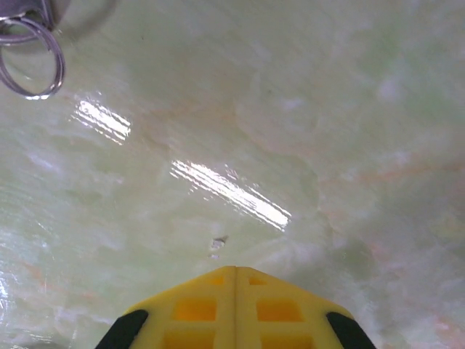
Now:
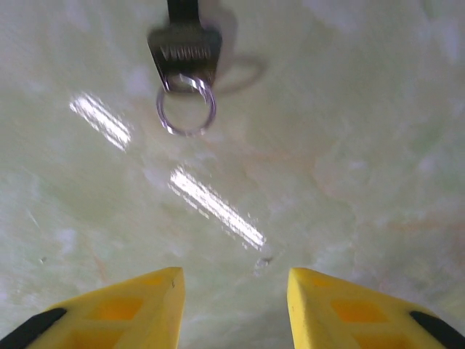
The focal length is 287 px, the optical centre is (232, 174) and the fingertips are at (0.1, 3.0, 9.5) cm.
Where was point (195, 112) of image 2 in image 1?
[48, 67]
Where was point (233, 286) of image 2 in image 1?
[193, 273]
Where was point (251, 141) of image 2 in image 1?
[141, 95]
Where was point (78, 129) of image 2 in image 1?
out of view
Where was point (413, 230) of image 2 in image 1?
[396, 178]
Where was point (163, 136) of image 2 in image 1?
[28, 107]
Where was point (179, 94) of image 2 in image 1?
[19, 45]
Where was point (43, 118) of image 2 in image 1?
out of view
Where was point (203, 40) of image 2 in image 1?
out of view
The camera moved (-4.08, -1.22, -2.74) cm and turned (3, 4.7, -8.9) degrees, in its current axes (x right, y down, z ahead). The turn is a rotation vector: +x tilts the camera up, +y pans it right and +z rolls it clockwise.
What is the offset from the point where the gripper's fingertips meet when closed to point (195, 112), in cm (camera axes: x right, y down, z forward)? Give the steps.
Same point in image 1: (48, 67)
Lens distortion: small
Corrected for the turn = (48, 67) rotated by (-3, -4.7, 8.9) degrees = (36, 49)
Disparity in x = 36 - 195 = -159 px
Pixels from centre = 36 - 232 = -196 px
Depth = (focal length * move right - pixels from centre * move ahead) / disparity = (287 * (-4.08) - (-196) * (-2.74)) / (-159) = (-1170.96 - 537.04) / (-159) = -1708 / (-159) = 10.7 cm
Right of the camera = (x - centre x) * depth / focal length = (195 - 232) * 10.7 / 287 = -1.4 cm
Down from the camera = (y - centre y) * depth / focal length = (112 - 174) * 10.7 / 287 = -2.3 cm
Offset = (right, down, depth) - fingertips = (-1.4, -2.3, 10.7) - (0.1, 3.0, 9.5) = (-1.5, -5.3, 1.2) cm
Would the fingertips close on that exact spot? no
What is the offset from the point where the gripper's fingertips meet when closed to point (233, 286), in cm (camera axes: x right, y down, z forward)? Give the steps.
Same point in image 1: (193, 273)
Lens distortion: small
Corrected for the turn = (193, 273) rotated by (-3, -4.7, 8.9) degrees = (151, 283)
Disparity in x = 151 - 233 = -82 px
Pixels from centre = 151 - 232 = -81 px
Depth = (focal length * move right - pixels from centre * move ahead) / disparity = (287 * (-4.08) - (-81) * (-2.74)) / (-82) = (-1170.96 - 221.94) / (-82) = -1392.9 / (-82) = 17.0 cm
Right of the camera = (x - centre x) * depth / focal length = (233 - 232) * 17.0 / 287 = 0.1 cm
Down from the camera = (y - centre y) * depth / focal length = (286 - 174) * 17.0 / 287 = 6.6 cm
Offset = (right, down, depth) - fingertips = (0.1, 6.6, 17.0) - (0.1, 3.0, 9.5) = (0.0, 3.6, 7.5) cm
Would the fingertips close on that exact spot? no
